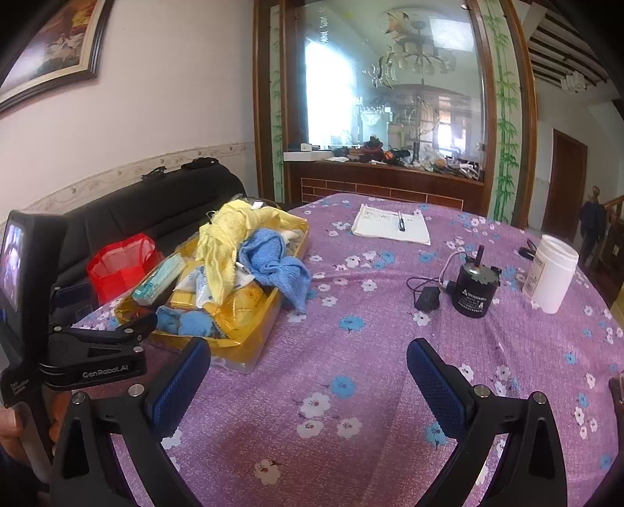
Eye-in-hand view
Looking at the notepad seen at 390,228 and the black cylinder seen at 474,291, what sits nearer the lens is the black cylinder.
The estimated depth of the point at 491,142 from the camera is 83.0 cm.
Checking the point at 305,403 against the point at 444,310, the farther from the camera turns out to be the point at 444,310.
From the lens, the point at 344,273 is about 35.1 cm away.
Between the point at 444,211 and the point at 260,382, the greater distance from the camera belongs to the point at 444,211.
